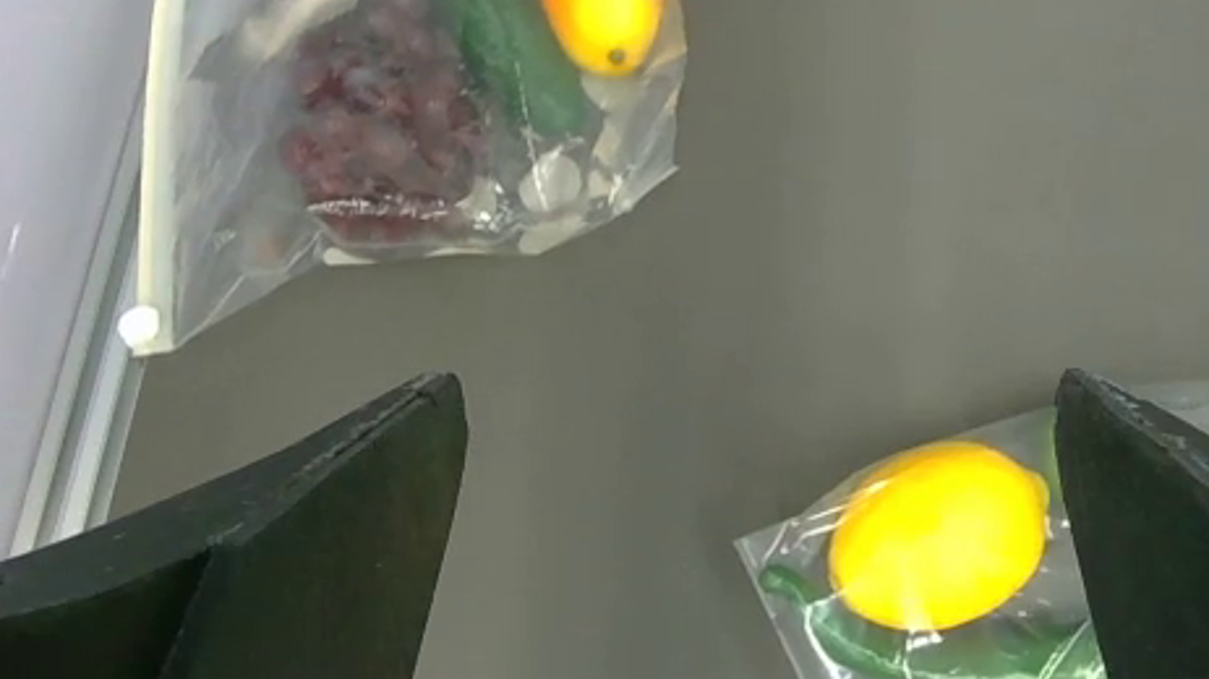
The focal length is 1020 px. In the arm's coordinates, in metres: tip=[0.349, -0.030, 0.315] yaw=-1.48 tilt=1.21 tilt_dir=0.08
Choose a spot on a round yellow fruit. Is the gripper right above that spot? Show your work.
Round yellow fruit: pixel (936, 539)
Where the gripper would land: (744, 540)
Error right in the image ≈ 0.069 m
Error up in the image ≈ -0.001 m
Image right, in the arm's axes = (cos(yaw), sin(yaw)) = (cos(-1.48), sin(-1.48)) = (0.091, -0.996)
Image up, in the arm's axes = (-sin(yaw), cos(yaw)) = (0.996, 0.091)
Move = error right × image right + error up × image up = 0.069 × (0.091, -0.996) + (-0.001) × (0.996, 0.091) = (0.005, -0.069) m
Target = tip + move = (0.349, -0.030) + (0.005, -0.069) = (0.354, -0.099) m
Length of the move = √(0.005² + (-0.069)²) = 0.069 m
Lined up (within 0.02 m)? 0.069 ≥ 0.02, so no
